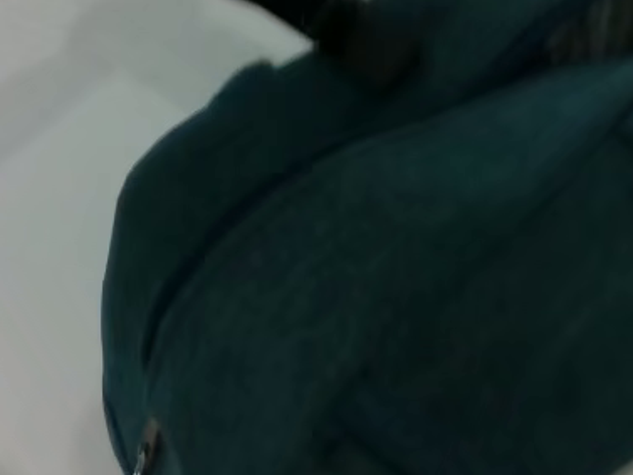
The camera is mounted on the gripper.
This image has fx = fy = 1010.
Hey, which is nearer the camera, the spot at pixel <207, 76> or the spot at pixel <34, 346>?
a: the spot at pixel <34, 346>
b: the spot at pixel <207, 76>
a
What is the Euclidean distance between the spot at pixel <9, 245> and the spot at pixel <207, 76>?
a: 441 mm
b: 312 mm
c: 157 mm
d: 221 mm
c
How far is the spot at pixel <56, 370> from me, looking through this camera?
a: 337 mm
b: 475 mm
b
What's the depth to the spot at pixel <9, 245>?
a: 1163 mm
b: 256 mm
c: 545 mm
c
The spot at pixel <73, 267> is how far from the camera?
a: 523 mm
b: 293 mm
a
I'd like the distance from the camera to the spot at pixel <49, 46>.
a: 1222 mm
b: 670 mm
b
